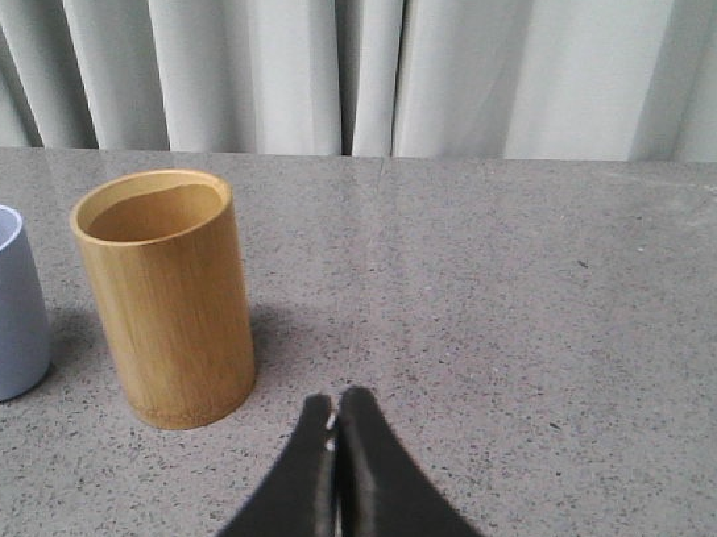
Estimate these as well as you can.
> Which of the spot at pixel (320, 294) and the spot at pixel (713, 452) is the camera farther from?
The spot at pixel (320, 294)
> Which of the spot at pixel (212, 483) and the spot at pixel (492, 362) is the camera farther from?
The spot at pixel (492, 362)
> Which of the spot at pixel (716, 467) and the spot at pixel (95, 317) is the camera farther from?
The spot at pixel (95, 317)
> Measure the straight-line distance from the spot at pixel (492, 362) to the spot at pixel (212, 483). No need to be exact.
19 centimetres
> Depth of the spot at pixel (203, 200) from the viewer? No need to be exact.
37 centimetres
> I'm wondering how far the spot at pixel (203, 200) is from the spot at pixel (95, 317). No need to be exact.
16 centimetres
> Checking: how far is the spot at pixel (713, 452) from the spot at pixel (716, 467)? No need to be exact.
1 centimetre
